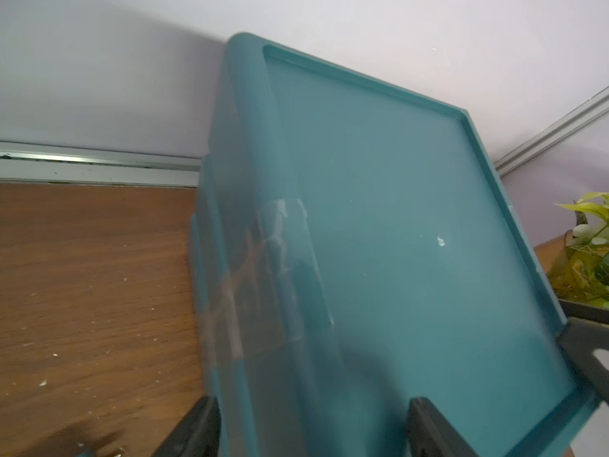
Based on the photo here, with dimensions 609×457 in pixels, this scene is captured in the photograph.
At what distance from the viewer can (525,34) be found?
1.019 ft

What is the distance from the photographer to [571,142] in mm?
480

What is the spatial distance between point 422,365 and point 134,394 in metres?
0.242

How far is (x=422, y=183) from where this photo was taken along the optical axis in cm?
15.9

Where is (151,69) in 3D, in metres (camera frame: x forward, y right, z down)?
(0.247, -0.130, -0.127)

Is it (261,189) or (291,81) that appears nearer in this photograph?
(261,189)

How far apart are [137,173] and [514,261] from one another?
1.197ft

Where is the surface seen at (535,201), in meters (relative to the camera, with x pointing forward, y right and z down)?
(0.527, 0.468, -0.051)

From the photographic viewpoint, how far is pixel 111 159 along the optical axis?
1.022 feet

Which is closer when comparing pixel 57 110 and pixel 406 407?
pixel 406 407

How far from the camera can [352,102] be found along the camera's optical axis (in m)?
0.156

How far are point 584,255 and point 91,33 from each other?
561 millimetres

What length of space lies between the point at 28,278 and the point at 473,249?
0.343 m

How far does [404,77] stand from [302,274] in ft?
1.054

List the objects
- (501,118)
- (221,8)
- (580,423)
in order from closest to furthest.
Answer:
1. (580,423)
2. (221,8)
3. (501,118)

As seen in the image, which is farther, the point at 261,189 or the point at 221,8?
the point at 221,8

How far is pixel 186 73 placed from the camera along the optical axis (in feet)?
0.841

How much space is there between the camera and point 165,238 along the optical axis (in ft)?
0.980

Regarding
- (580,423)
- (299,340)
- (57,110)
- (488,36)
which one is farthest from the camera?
(488,36)

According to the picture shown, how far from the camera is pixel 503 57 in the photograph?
1.093 feet

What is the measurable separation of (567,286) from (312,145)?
430 millimetres

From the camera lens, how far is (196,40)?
235 millimetres

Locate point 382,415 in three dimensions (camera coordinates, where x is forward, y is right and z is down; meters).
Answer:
(0.091, 0.027, 0.061)
